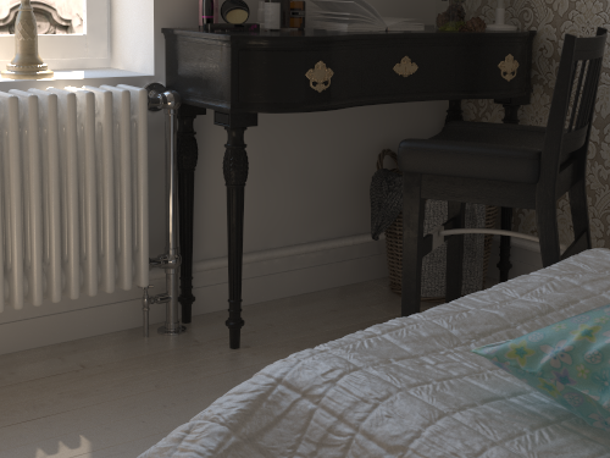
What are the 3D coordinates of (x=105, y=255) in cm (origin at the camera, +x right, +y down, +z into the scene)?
(-50, 7, 279)

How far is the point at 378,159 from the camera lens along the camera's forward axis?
3380 millimetres

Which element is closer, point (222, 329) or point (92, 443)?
point (92, 443)

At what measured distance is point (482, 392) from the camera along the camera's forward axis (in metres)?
1.24

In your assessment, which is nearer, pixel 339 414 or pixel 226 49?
pixel 339 414

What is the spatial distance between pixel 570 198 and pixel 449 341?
1.52 metres

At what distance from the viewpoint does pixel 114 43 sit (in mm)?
3108

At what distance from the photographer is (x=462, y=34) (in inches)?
119

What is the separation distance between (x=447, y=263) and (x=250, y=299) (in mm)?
622

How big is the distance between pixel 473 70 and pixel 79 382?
1.37 m

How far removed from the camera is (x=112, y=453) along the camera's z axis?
7.46 ft

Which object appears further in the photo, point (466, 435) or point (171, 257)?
point (171, 257)

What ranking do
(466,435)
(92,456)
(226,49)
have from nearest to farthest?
(466,435) < (92,456) < (226,49)

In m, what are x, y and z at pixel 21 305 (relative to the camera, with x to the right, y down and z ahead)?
(-0.68, 0.18, 2.68)

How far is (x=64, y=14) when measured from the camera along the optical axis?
3.02m

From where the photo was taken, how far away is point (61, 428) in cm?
240

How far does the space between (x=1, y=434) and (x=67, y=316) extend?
59 cm

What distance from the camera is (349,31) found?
294cm

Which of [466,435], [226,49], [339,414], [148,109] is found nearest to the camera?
[466,435]

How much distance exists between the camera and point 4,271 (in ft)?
8.87

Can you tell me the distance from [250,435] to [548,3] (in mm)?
2246

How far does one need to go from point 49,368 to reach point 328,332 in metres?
0.75

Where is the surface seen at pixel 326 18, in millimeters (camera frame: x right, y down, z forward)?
(60, -599, 3041)
